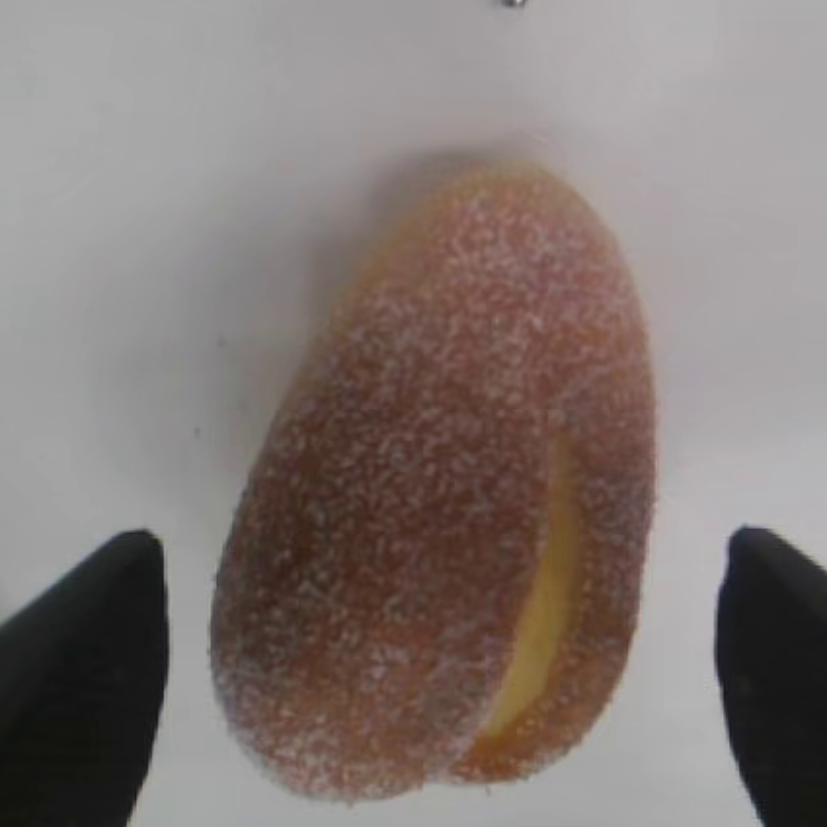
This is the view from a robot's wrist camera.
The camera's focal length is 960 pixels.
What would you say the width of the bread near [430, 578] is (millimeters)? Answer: 53 mm
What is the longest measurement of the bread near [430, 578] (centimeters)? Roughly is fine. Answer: 9 cm
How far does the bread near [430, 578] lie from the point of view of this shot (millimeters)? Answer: 119 mm
